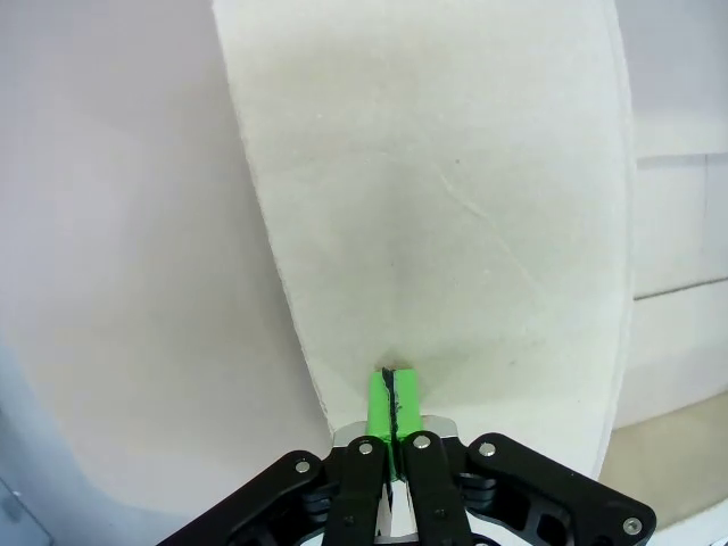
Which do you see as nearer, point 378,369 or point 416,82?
point 416,82

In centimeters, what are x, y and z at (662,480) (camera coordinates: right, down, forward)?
(22.7, 15.3, 22.3)

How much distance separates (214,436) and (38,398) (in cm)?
21.7

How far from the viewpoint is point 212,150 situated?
0.216 meters

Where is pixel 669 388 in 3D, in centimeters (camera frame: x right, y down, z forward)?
(25.3, 9.1, 26.3)

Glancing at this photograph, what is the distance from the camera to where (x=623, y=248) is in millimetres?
123

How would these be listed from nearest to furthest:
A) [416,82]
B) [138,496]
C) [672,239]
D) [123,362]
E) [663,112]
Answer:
1. [416,82]
2. [663,112]
3. [672,239]
4. [123,362]
5. [138,496]

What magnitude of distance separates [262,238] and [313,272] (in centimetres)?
11.1

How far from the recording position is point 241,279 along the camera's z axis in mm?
247

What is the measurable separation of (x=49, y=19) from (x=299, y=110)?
24.2 centimetres

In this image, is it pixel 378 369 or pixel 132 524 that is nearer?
pixel 378 369

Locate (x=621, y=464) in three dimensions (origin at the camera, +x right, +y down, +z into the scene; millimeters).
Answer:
(200, 144, 250)

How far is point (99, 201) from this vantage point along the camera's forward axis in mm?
232

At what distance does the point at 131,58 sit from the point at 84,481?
0.459 meters

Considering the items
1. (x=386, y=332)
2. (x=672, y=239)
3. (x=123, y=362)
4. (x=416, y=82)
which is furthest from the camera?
(x=123, y=362)

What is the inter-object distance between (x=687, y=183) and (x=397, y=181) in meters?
0.215

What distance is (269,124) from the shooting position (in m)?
0.117

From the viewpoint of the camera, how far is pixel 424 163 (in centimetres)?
11.9

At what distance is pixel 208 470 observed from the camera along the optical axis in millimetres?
326

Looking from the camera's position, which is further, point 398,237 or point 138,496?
point 138,496

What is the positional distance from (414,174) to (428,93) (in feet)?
0.081

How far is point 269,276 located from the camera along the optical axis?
0.804 ft

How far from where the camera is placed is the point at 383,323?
5.52 inches
